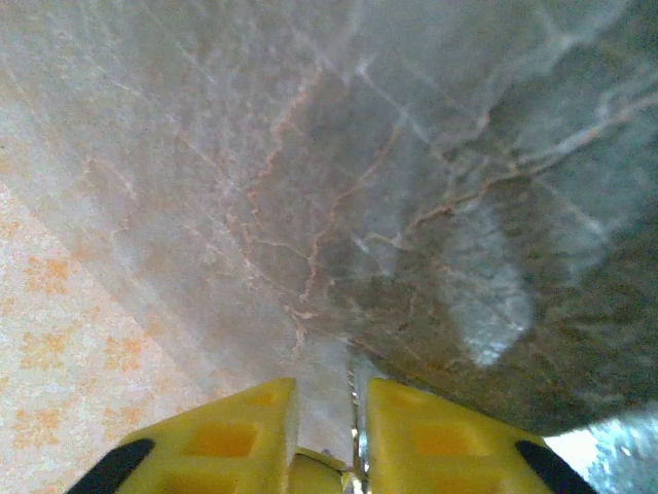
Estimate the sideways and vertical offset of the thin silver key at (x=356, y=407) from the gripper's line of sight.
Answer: right: 0.6 centimeters; down: 2.1 centimeters
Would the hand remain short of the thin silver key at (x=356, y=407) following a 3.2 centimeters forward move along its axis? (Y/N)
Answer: N
